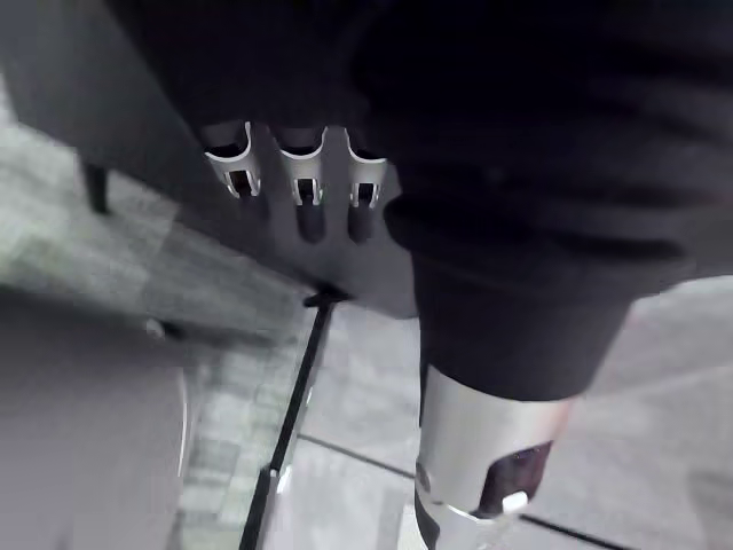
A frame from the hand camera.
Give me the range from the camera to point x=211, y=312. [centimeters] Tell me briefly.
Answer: The distance from the camera to point x=211, y=312 is 59.4 centimeters.
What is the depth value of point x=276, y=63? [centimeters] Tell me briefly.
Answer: From the lens, point x=276, y=63 is about 6.7 centimeters away.
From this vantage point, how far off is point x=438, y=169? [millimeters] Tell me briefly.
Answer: From where the picture was taken, point x=438, y=169 is about 61 millimeters away.
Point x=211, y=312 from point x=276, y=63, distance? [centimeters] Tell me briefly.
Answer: Point x=276, y=63 lies at a distance from point x=211, y=312 of about 59.5 centimeters.
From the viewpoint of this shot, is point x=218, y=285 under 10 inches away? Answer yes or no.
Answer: no
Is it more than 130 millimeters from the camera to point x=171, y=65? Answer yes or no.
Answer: no
